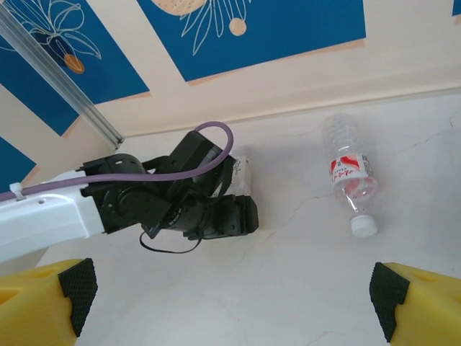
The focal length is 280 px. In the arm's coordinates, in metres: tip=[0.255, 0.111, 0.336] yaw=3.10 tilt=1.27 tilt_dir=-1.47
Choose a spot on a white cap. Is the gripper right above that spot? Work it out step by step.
White cap: pixel (364, 226)
Spot straight below the gripper: below the image
Offset right in the image ≈ 0.070 m
Offset up in the image ≈ 0.172 m
Image right, in the arm's axes = (cos(yaw), sin(yaw)) = (cos(3.10), sin(3.10)) = (-0.999, 0.042)
Image up, in the arm's axes = (-sin(yaw), cos(yaw)) = (-0.042, -0.999)
Move = offset right · image right + offset up · image up = 0.070 · (-0.999, 0.042) + 0.172 · (-0.042, -0.999) = (-0.077, -0.169) m
Target = tip + move = (0.255, 0.111) + (-0.077, -0.169) = (0.178, -0.058) m
Distance to move = √((-0.077)² + (-0.169)²) = 0.186 m
Lined up (within 0.02 m)? 0.186 ≥ 0.02, so no
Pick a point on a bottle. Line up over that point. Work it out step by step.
Bottle: pixel (354, 183)
Spot straight below the gripper: below the image
Offset right in the image ≈ 0.077 m
Offset up in the image ≈ 0.234 m
Image right, in the arm's axes = (cos(yaw), sin(yaw)) = (cos(3.10), sin(3.10)) = (-0.999, 0.042)
Image up, in the arm's axes = (-sin(yaw), cos(yaw)) = (-0.042, -0.999)
Move = offset right · image right + offset up · image up = 0.077 · (-0.999, 0.042) + 0.234 · (-0.042, -0.999) = (-0.087, -0.231) m
Target = tip + move = (0.255, 0.111) + (-0.087, -0.231) = (0.168, -0.120) m
Distance to move = √((-0.087)² + (-0.231)²) = 0.247 m
Lined up already (within 0.02 m)? 0.247 ≥ 0.02, so no
